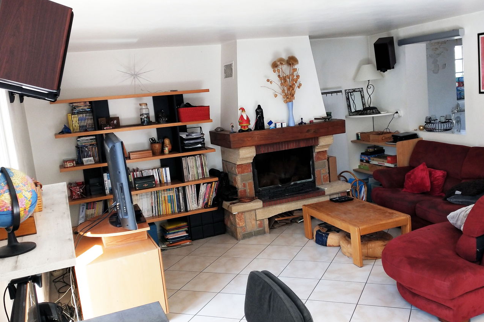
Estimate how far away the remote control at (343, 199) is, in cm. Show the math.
Edges: (330, 200), (353, 197)
True size parallel to the image plane ≈ 29.2 cm
Apparent size = √((353 - 330)² + (200 - 197)²) = 23 px
Focal length ≈ 400 px
Distance = focal length · true size / apparent size = 400 · 29.2 / 23 = 507.8 cm
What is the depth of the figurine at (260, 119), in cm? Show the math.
Edges: (257, 105), (259, 130)
True size parallel to the image plane ≈ 30.2 cm
Apparent size = √((259 - 257)² + (130 - 105)²) = 25 px
Distance = focal length · true size / apparent size = 400 · 30.2 / 25 = 483.2 cm
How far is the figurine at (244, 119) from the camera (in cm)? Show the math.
Edges: (242, 107), (245, 131)
True size parallel to the image plane ≈ 28.7 cm
Apparent size = √((245 - 242)² + (131 - 107)²) = 24 px
Distance = focal length · true size / apparent size = 400 · 28.7 / 24 = 478.3 cm
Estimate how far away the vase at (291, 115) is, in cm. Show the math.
Edges: (290, 101), (291, 126)
True size parallel to the image plane ≈ 32.0 cm
Apparent size = √((291 - 290)² + (126 - 101)²) = 25 px
Distance = focal length · true size / apparent size = 400 · 32.0 / 25 = 512.0 cm
